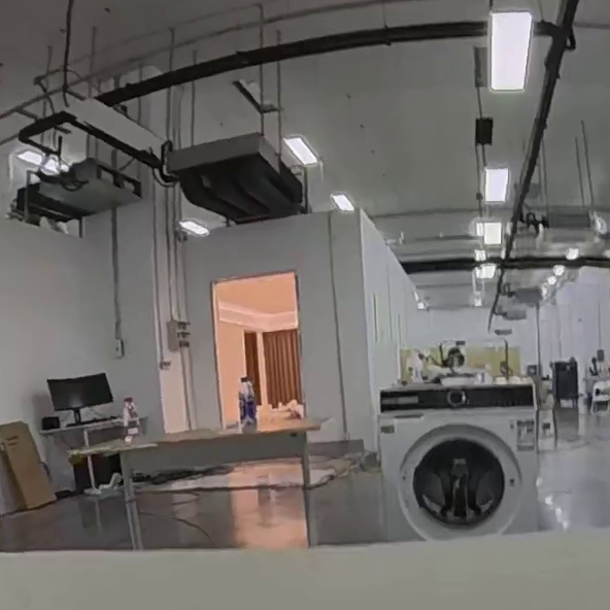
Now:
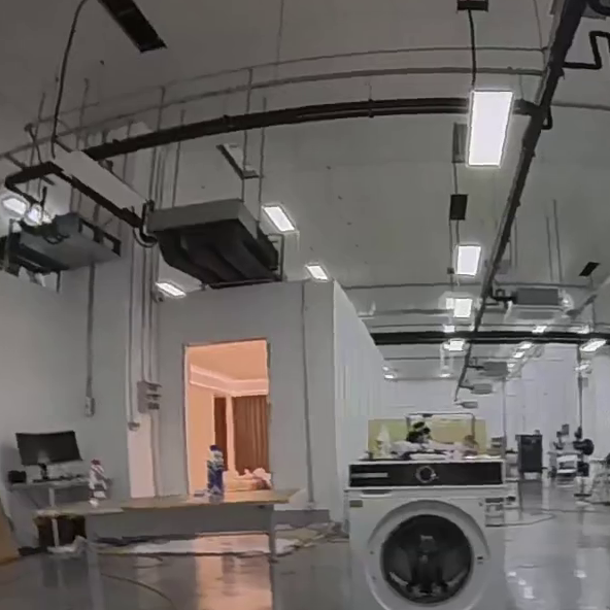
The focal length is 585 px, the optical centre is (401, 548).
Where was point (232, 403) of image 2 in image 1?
[262, 337]
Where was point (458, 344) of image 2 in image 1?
[489, 270]
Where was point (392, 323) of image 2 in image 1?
[421, 250]
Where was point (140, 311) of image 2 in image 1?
[165, 251]
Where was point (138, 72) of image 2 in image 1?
[146, 16]
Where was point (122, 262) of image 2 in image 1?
[143, 203]
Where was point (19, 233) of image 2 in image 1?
[36, 184]
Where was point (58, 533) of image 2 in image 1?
[94, 473]
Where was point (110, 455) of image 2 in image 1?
[143, 394]
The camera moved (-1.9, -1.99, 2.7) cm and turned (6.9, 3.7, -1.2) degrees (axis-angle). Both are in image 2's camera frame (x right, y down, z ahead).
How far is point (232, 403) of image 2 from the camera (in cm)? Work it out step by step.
Same point in image 1: (262, 337)
Lens distortion: too large to triangulate
Depth ≈ 728.2 cm
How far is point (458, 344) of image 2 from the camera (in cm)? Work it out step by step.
Same point in image 1: (489, 270)
Lens distortion: too large to triangulate
Depth ≈ 817.3 cm
